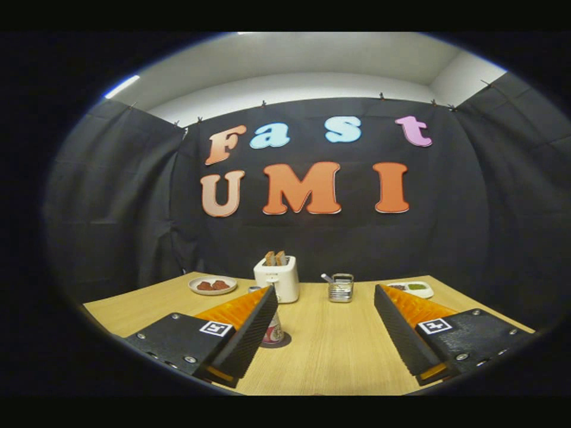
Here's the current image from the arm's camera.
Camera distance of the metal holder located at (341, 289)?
61.2 cm

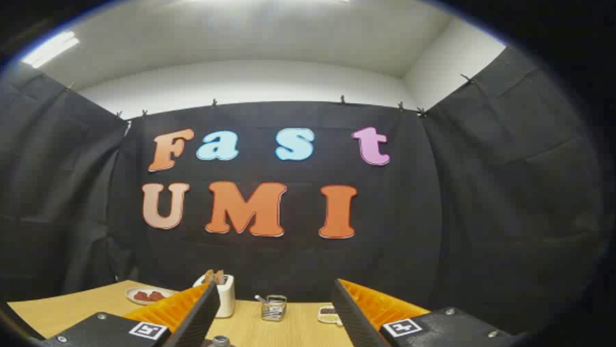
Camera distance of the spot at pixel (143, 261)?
83.1 cm

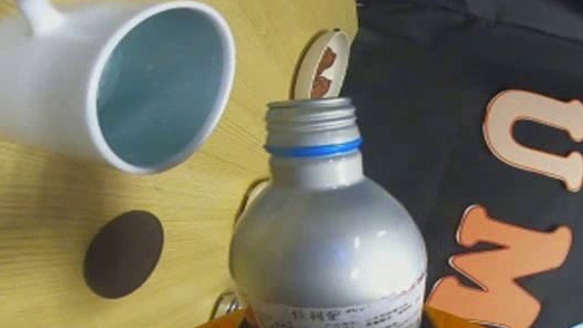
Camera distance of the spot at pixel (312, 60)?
50.6 cm

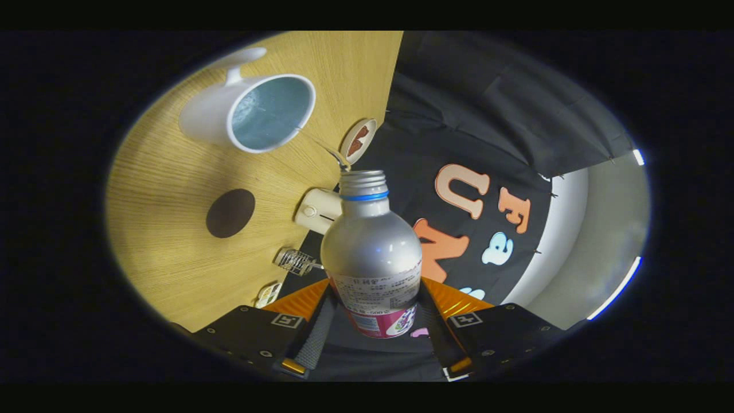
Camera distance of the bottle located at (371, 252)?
9.7 cm

